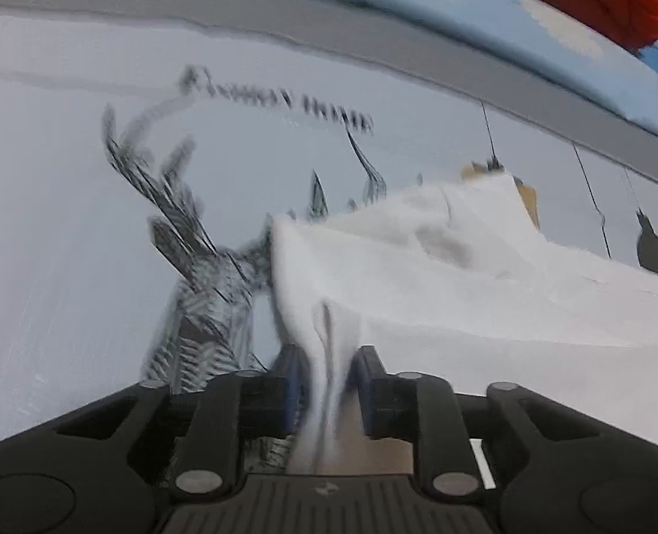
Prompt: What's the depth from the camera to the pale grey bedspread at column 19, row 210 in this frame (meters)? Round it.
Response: 0.18 m

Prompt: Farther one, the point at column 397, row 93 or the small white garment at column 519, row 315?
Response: the point at column 397, row 93

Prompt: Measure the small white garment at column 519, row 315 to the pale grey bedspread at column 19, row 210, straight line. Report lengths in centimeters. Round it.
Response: 26 cm

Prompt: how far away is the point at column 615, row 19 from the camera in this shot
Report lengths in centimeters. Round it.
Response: 48 cm

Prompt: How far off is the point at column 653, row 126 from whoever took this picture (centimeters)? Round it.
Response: 40 cm

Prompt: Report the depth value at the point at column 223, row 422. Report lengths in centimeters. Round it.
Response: 8 cm

